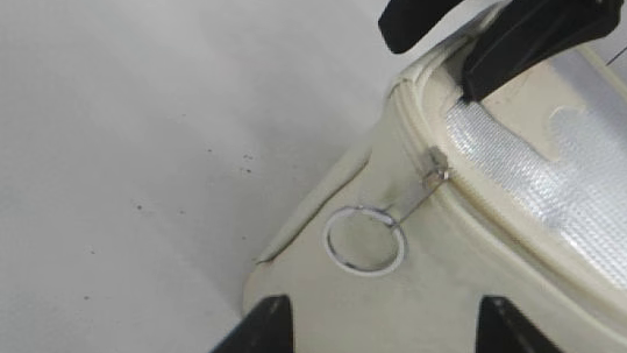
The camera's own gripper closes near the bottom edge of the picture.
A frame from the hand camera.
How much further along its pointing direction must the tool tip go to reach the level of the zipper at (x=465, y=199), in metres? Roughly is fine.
~0.07m

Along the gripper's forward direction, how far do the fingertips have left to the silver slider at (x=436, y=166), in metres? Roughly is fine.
~0.08m

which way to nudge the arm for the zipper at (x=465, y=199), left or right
right

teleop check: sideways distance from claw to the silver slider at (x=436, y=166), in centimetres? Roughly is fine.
2cm right

